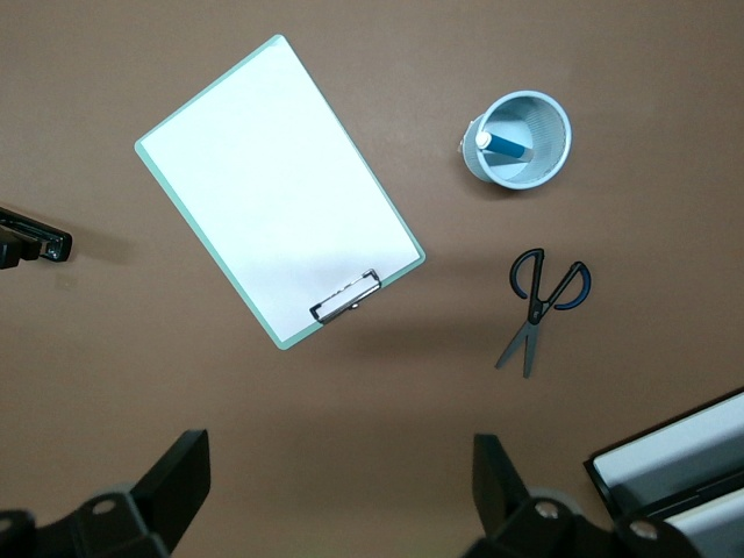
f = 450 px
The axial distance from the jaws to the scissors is fifteen inches.
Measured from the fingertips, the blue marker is thirteen inches away.
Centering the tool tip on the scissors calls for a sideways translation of eight inches to the right.
